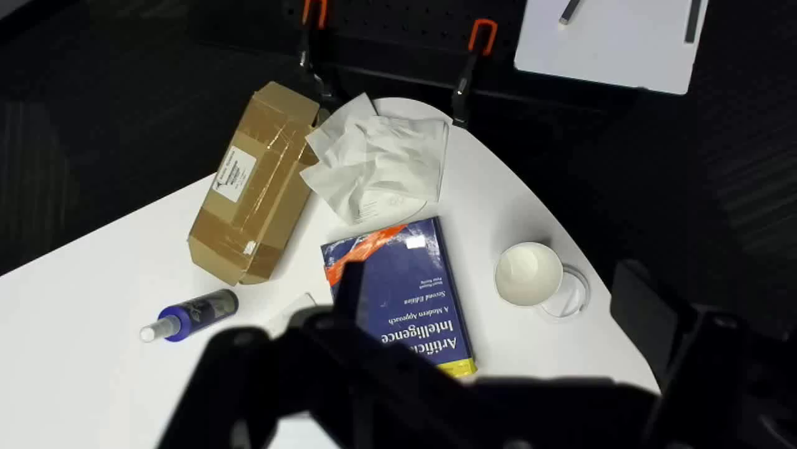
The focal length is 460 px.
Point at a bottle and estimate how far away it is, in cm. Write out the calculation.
Pixel: (189, 315)
Endpoints: (181, 302), (195, 331)
Apparent span = √((195 - 181)² + (331 - 302)²) = 32 px
True span ≈ 4.6 cm
Depth = focal length × true span / apparent span = 460 × 4.6 / 32 = 66.1 cm
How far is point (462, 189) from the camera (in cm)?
71.0
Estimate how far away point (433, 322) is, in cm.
68.0
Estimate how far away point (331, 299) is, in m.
0.740
